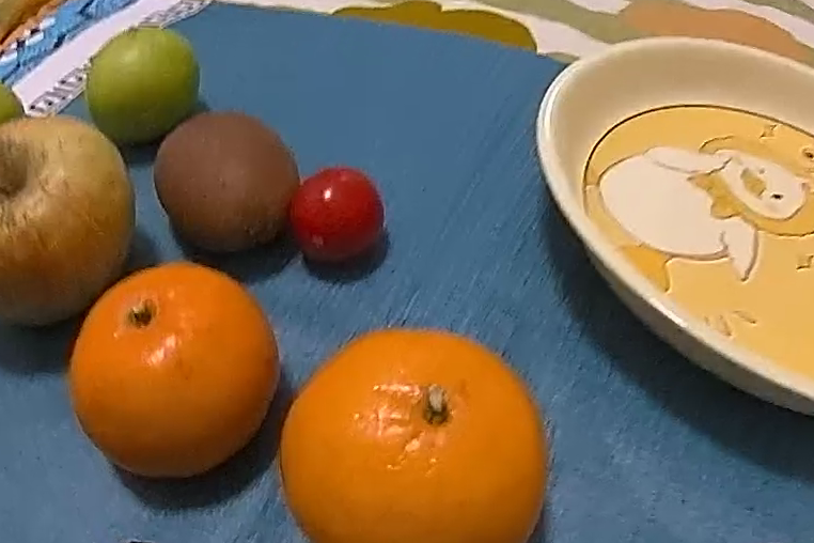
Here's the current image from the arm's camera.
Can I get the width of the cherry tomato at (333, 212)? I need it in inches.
Looks like 1.2 inches.

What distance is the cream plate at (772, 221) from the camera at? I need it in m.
Close to 0.229 metres.

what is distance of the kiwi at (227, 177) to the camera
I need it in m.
Looks like 0.195 metres.

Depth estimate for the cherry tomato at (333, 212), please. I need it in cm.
That's 19.8 centimetres.

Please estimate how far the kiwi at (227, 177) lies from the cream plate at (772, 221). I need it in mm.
Roughly 200 millimetres in a straight line.

